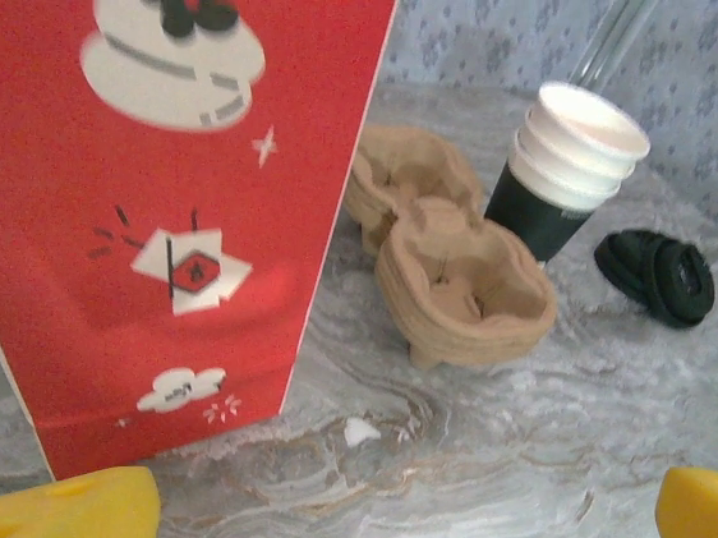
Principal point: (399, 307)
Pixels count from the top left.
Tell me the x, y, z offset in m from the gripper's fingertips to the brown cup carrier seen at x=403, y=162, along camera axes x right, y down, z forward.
(0.001, -0.155, 0.323)

